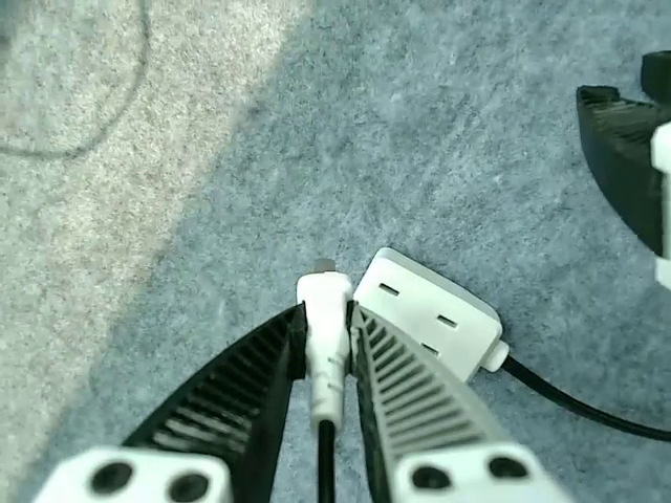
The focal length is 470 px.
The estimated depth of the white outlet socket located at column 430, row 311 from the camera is 17.0 cm.
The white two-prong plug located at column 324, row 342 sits 12.2 cm from the camera.
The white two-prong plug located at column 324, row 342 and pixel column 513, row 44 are 13.2 cm apart.
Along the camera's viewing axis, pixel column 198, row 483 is 7.3 cm out.
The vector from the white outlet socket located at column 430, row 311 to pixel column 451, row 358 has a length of 1.9 cm.
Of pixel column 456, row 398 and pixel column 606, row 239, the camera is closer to pixel column 456, row 398.
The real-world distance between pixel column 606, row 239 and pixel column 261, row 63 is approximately 15.0 cm.
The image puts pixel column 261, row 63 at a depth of 19.1 cm.
